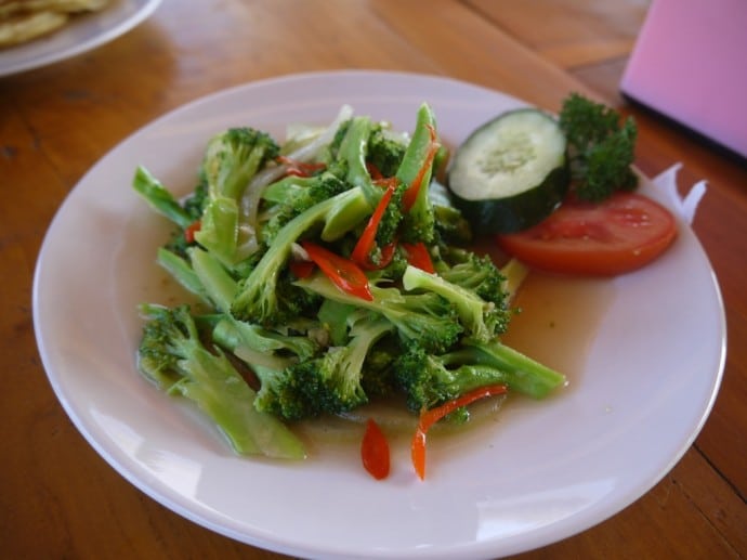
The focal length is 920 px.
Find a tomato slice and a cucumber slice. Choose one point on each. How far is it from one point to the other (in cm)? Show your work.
Tomato slice: pixel (597, 237), depth ~ 33.8 cm
Cucumber slice: pixel (510, 171), depth ~ 35.1 cm
Offset in the image plane ~ 4.0 cm
Depth offset = 35.1 - 33.8 = 1.3 cm
Straight-line distance = sqrt(offset in the image plane**2 + depth offset**2) = sqrt(4.0**2 + 1.3**2) = 4.2 cm
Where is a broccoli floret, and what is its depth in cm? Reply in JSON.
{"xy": [468, 374], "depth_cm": 29.5}
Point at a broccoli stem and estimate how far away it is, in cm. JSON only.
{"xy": [518, 368], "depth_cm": 29.6}
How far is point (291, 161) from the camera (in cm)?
34.4
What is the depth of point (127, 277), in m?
0.322
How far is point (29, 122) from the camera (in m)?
0.410
